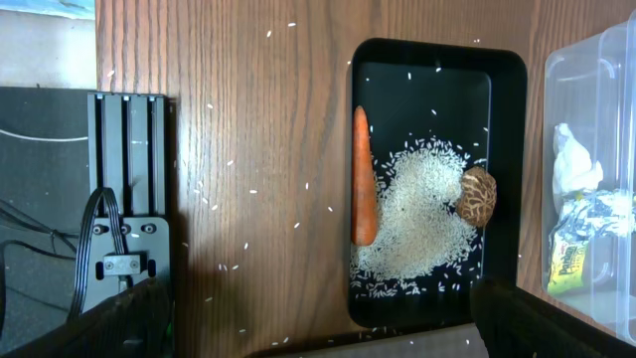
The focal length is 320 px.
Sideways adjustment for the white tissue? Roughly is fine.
292mm to the right
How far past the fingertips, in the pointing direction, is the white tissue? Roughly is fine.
Approx. 257mm
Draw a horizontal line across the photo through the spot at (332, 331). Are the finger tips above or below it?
Above
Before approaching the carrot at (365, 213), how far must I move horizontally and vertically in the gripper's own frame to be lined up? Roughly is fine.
43mm to the right; 93mm down
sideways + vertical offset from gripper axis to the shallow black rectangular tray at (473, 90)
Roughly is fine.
167mm to the right; 5mm up
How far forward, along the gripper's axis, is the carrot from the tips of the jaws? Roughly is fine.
Approx. 193mm
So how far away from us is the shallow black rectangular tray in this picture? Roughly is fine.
Approx. 351mm
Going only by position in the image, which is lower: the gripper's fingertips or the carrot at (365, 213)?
The gripper's fingertips
